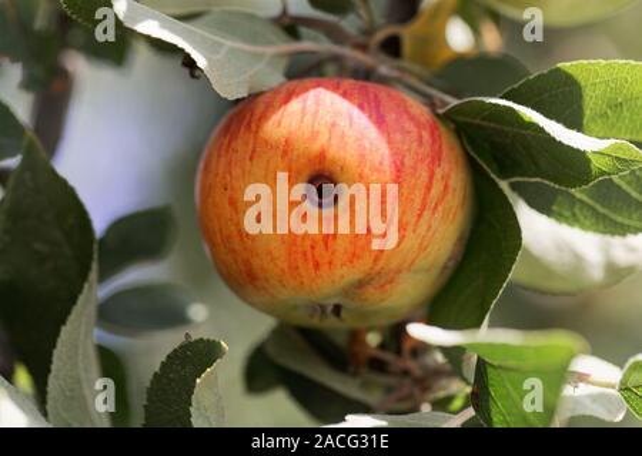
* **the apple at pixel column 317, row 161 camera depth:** 50 cm
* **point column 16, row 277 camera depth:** 56 cm
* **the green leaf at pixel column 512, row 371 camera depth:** 44 cm
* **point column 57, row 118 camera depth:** 65 cm
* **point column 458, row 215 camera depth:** 52 cm
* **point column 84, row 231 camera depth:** 55 cm
